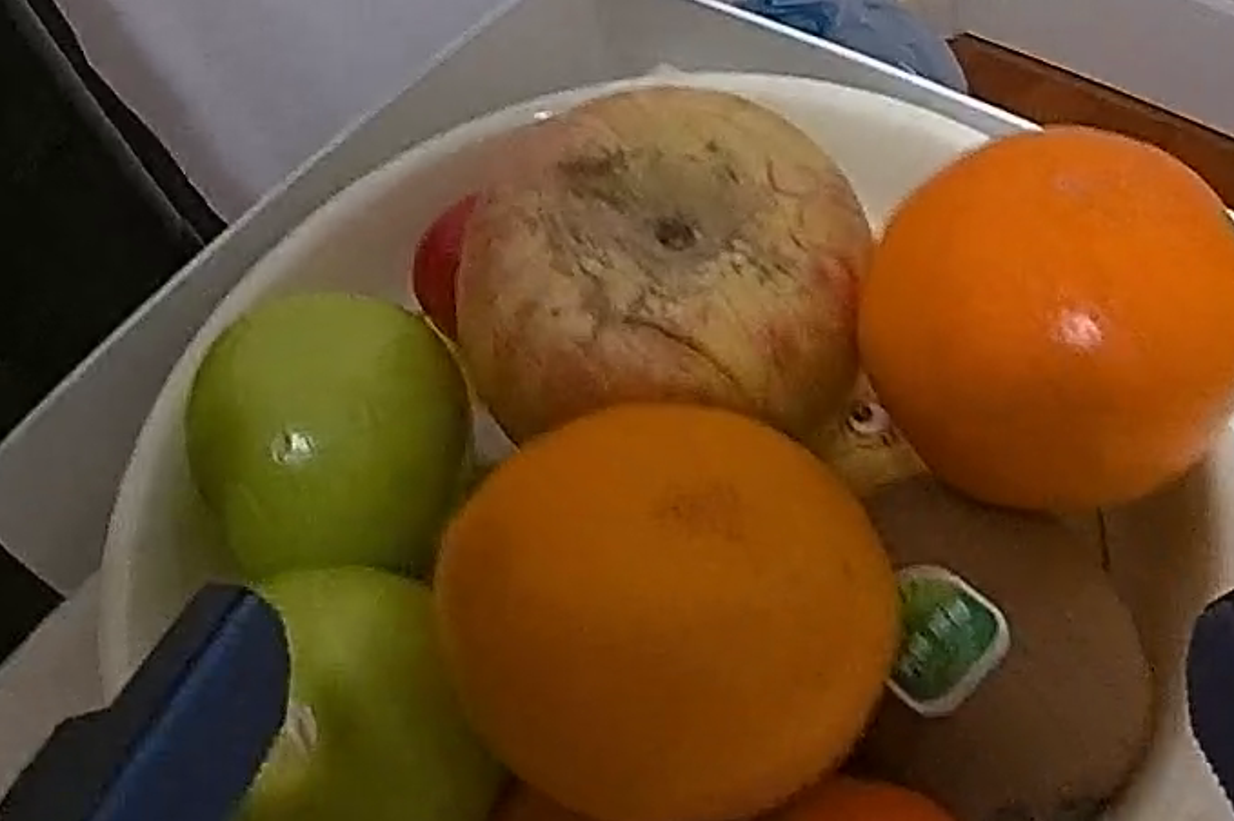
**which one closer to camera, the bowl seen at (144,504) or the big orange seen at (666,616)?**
The big orange.

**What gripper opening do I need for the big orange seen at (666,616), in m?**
0.057m.

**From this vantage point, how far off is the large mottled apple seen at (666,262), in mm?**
168mm.

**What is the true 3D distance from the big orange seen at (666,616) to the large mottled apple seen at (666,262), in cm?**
6.1cm.

